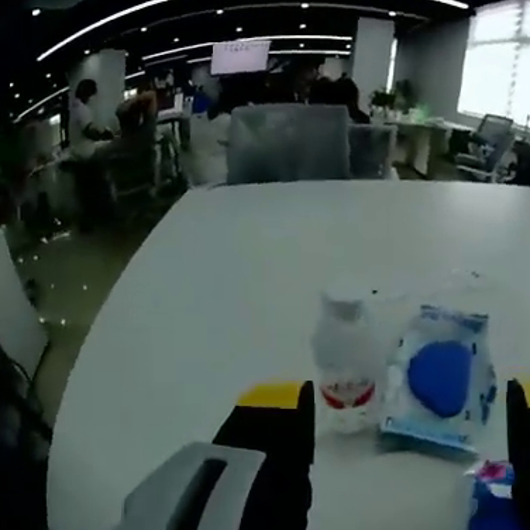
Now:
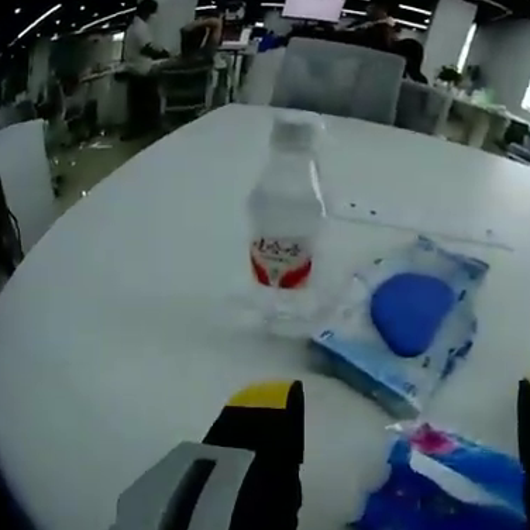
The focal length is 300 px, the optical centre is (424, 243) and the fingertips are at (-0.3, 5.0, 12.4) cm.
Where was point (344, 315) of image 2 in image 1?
[393, 399]
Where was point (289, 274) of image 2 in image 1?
[360, 397]
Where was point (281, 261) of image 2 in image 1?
[352, 392]
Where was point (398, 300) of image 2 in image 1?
[428, 372]
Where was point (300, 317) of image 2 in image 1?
[369, 418]
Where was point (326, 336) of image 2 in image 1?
[389, 422]
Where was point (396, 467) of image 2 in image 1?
[481, 498]
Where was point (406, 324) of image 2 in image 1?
[443, 390]
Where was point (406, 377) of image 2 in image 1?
[458, 432]
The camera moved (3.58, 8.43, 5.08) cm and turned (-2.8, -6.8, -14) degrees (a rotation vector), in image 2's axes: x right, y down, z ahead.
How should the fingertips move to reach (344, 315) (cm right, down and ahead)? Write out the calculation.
Same point in image 1: (393, 399)
Lens distortion: too large to triangulate
Depth by eye ≈ 27.0 cm
Right of the camera ≈ -7.5 cm
Down from the camera ≈ 6.8 cm
Offset = (right, down, depth) - fingertips = (-7.5, 6.8, 27.0) - (-0.3, 5.0, 12.4) = (-7.2, 1.8, 14.6) cm
Between the fingers? no
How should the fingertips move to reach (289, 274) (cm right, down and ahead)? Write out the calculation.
Same point in image 1: (360, 397)
Lens distortion: too large to triangulate
Depth by eye ≈ 18.9 cm
Right of the camera ≈ -9.2 cm
Down from the camera ≈ 2.1 cm
Offset = (right, down, depth) - fingertips = (-9.2, 2.1, 18.9) - (-0.3, 5.0, 12.4) = (-8.9, -2.9, 6.5) cm
Between the fingers? no
